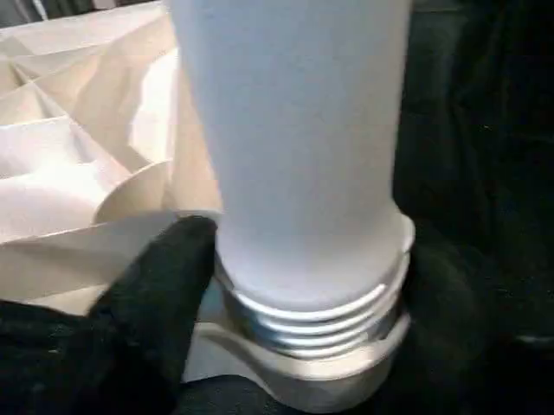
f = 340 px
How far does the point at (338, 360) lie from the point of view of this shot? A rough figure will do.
It's roughly 8 cm from the lens.
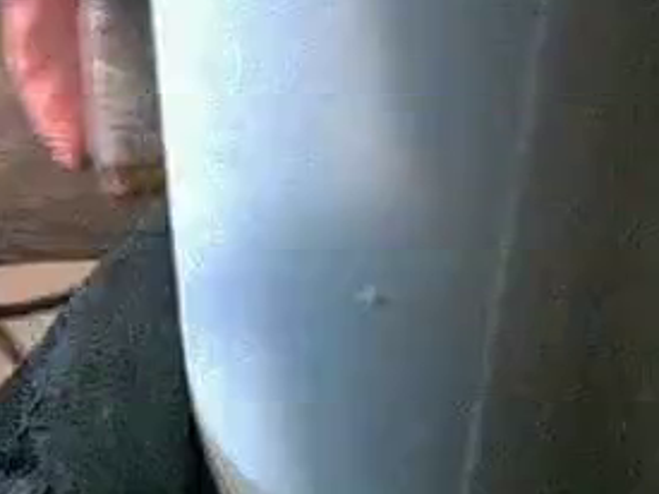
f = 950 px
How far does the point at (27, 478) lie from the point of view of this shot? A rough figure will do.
It's roughly 6 cm from the lens.
